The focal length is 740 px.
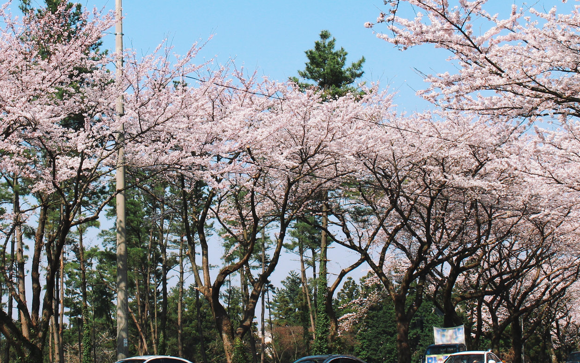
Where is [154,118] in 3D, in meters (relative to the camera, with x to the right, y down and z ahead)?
(-4.30, -1.99, 23.15)

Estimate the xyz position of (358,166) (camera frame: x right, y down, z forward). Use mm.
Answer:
(2765, -629, 30296)

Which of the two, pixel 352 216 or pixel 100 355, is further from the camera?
pixel 100 355

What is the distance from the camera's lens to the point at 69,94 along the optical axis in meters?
25.9

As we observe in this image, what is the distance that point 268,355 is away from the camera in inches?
2500

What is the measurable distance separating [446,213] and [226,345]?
44.8 feet

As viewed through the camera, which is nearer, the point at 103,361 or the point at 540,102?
the point at 540,102

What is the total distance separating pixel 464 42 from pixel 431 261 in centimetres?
2421

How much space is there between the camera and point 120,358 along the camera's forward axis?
1963cm

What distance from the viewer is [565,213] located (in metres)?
30.7

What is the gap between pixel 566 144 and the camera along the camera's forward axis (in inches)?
928

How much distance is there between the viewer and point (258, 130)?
2616 cm

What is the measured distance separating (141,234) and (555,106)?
4642 cm

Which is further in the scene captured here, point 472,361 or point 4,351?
point 4,351

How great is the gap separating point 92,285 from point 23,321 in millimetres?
35678

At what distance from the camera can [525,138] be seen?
31283 millimetres

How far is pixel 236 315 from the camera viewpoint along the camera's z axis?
68.7 meters

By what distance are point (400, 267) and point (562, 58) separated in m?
36.2

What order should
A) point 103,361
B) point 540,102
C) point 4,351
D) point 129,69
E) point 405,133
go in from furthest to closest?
point 103,361 → point 4,351 → point 405,133 → point 129,69 → point 540,102

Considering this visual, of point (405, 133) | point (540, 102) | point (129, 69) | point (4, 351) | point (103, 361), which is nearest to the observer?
point (540, 102)

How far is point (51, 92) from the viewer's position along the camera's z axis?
2162 centimetres

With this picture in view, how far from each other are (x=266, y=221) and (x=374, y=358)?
167 ft

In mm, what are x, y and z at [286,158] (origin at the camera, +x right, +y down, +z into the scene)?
(-155, -831, 26542)
